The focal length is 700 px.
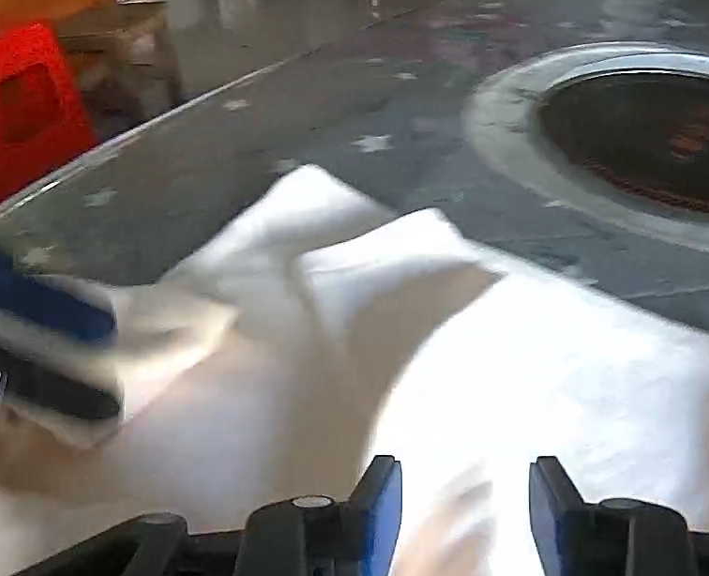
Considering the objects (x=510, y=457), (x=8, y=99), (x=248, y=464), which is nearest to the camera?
(x=510, y=457)

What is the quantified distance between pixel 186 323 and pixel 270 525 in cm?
21.8

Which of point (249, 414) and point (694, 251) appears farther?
point (694, 251)

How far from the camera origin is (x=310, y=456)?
24.7cm

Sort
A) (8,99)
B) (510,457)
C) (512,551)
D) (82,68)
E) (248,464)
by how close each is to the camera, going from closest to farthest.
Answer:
(512,551) < (510,457) < (248,464) < (8,99) < (82,68)

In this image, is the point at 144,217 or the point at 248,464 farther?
the point at 144,217

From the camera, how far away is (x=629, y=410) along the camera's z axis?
0.797 ft

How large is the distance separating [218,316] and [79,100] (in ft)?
5.690

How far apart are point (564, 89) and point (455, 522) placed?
1.252ft

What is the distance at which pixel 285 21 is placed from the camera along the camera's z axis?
2907 mm

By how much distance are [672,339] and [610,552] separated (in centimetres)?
20.1

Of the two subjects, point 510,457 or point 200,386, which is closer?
point 510,457

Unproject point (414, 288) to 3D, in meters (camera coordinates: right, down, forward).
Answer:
(0.026, 0.000, 0.305)

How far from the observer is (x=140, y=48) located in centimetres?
189.9

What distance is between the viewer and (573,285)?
1.011 ft

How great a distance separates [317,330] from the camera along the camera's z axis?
0.981 ft

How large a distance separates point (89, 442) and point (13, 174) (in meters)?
1.700

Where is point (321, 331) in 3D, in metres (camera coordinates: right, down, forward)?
(-0.014, 0.019, 0.299)

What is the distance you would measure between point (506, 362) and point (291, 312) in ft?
0.324

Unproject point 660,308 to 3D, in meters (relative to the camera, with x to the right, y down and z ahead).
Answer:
(0.138, 0.009, 0.293)

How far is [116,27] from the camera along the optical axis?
1.845m

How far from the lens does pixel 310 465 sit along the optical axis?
244 mm

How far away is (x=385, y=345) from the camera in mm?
281
